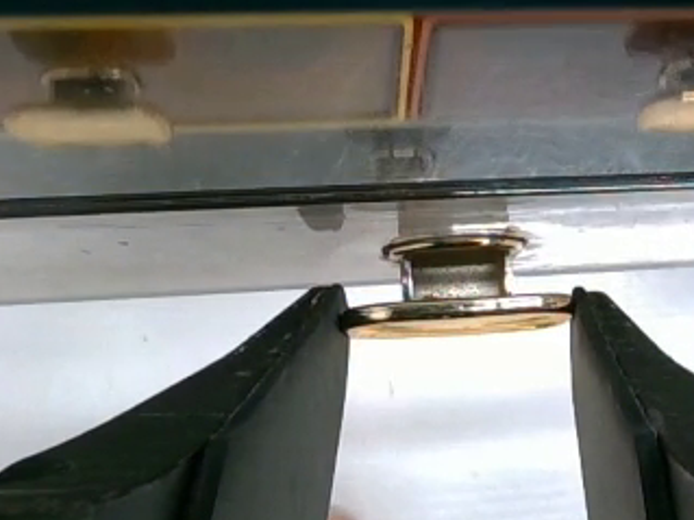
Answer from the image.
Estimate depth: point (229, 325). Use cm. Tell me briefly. The camera is separated from point (229, 325) by 34.0 cm.
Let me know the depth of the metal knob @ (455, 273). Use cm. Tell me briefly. In this image, the depth of the metal knob @ (455, 273) is roughly 13.8 cm.
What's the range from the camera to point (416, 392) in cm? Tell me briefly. Looking through the camera, point (416, 392) is about 33.3 cm away.
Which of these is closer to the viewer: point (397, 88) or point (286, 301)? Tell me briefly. Out of point (397, 88) and point (286, 301), closest to the camera is point (397, 88).
